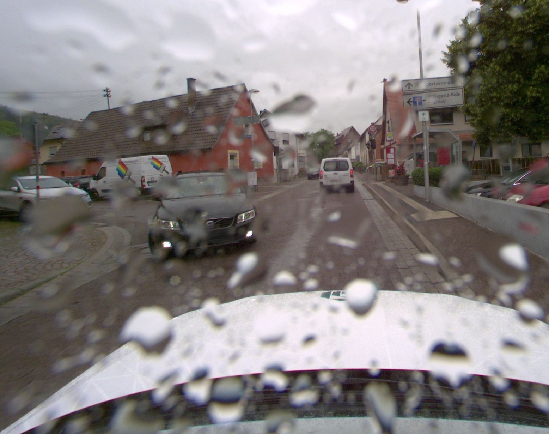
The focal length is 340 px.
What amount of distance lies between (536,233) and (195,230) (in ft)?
17.1

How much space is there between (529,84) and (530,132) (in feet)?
5.90

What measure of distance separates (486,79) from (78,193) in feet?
51.6

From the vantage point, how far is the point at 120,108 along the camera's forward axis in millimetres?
34100

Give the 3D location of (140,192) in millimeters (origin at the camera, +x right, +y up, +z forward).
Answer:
(-7201, 1514, 21037)

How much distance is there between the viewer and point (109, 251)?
7.50 meters

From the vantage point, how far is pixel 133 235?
9.32m

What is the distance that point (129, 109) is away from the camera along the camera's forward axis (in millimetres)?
33092

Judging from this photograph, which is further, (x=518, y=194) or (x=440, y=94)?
(x=440, y=94)

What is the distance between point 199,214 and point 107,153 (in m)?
26.6

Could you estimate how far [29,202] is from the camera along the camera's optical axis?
13.7 metres

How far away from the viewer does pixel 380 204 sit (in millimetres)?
11279

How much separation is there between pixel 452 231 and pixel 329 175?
36.0 feet

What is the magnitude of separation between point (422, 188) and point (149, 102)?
2814cm

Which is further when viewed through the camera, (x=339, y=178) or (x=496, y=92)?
(x=339, y=178)

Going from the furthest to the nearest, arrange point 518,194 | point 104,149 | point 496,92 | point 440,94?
point 104,149 → point 496,92 → point 440,94 → point 518,194

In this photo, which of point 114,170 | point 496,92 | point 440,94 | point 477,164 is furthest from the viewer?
point 114,170

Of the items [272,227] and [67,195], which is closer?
[272,227]

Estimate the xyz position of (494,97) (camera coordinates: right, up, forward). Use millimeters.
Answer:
(8353, 4375, 11213)

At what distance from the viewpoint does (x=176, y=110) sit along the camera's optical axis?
28.9 m

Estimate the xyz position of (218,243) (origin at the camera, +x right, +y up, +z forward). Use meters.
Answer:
(-0.88, -0.41, 6.24)

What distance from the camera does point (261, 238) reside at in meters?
6.71

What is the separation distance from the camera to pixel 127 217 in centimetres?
1277
